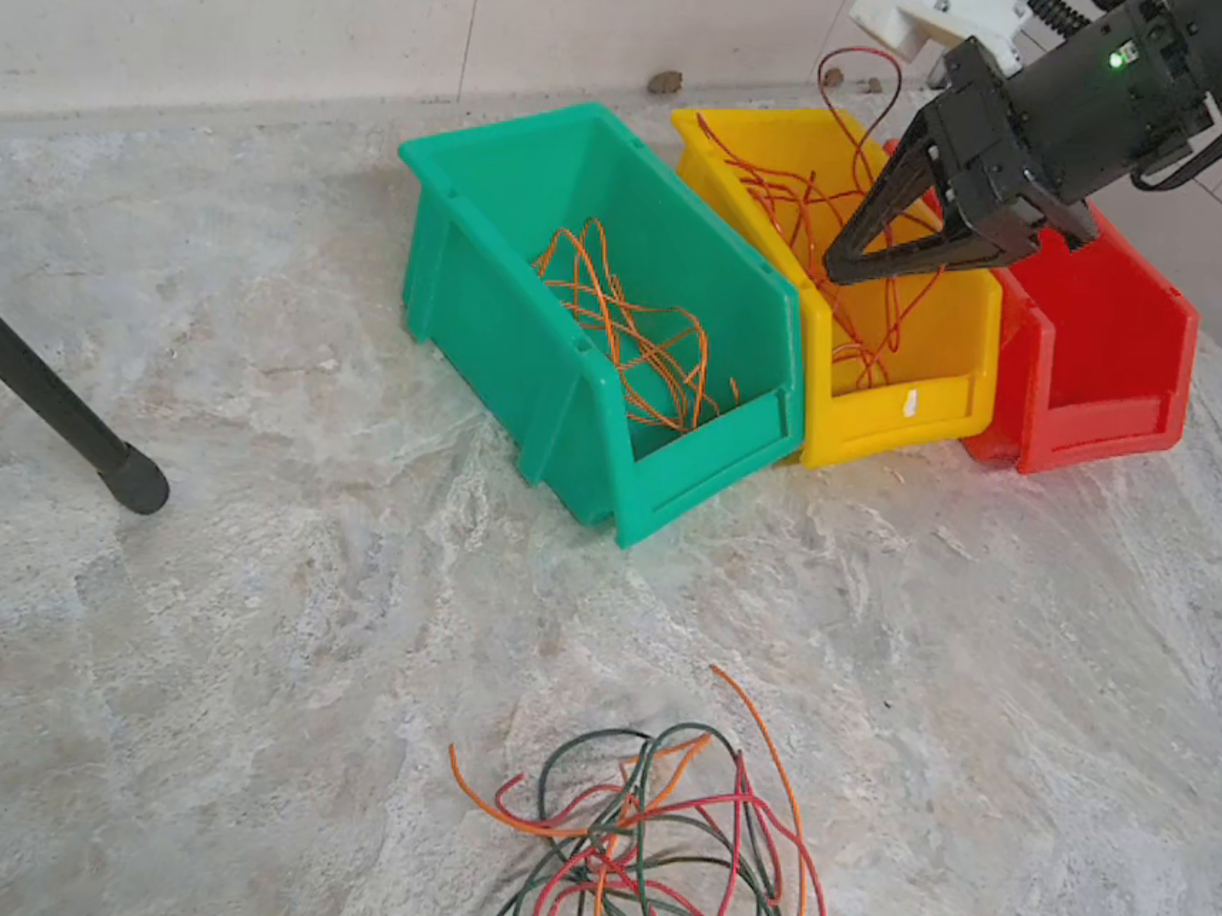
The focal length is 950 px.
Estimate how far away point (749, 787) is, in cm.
35.7
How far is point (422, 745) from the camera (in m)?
0.34
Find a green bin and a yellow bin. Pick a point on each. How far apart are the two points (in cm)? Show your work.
Green bin: pixel (557, 170), depth: about 47.1 cm
Yellow bin: pixel (917, 395), depth: about 45.1 cm
Gap across the image: about 20.1 cm
Depth gap = 47.1 - 45.1 = 2.0 cm
Straight-line distance = sqrt(gap across the image^2 + depth gap^2) = sqrt(20.1^2 + 2.0^2) = 20.2 cm
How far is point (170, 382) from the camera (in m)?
0.40
